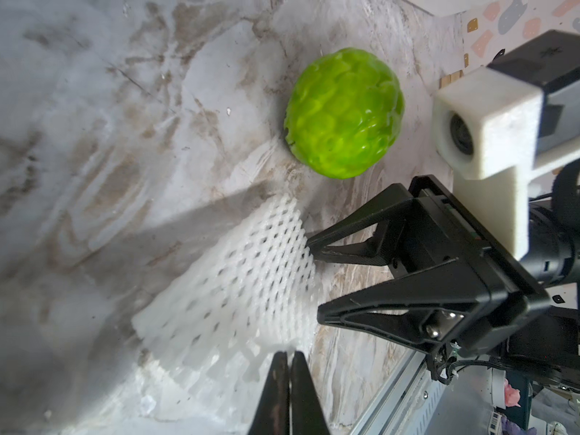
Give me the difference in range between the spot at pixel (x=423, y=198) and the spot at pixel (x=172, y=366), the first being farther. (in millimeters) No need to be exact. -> 37
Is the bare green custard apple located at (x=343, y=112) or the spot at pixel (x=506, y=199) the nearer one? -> spot at pixel (x=506, y=199)
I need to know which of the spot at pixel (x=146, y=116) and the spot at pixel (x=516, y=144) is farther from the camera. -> spot at pixel (x=146, y=116)
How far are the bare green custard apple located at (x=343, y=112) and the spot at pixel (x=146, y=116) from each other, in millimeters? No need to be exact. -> 99
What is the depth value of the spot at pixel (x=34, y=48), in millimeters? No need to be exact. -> 96
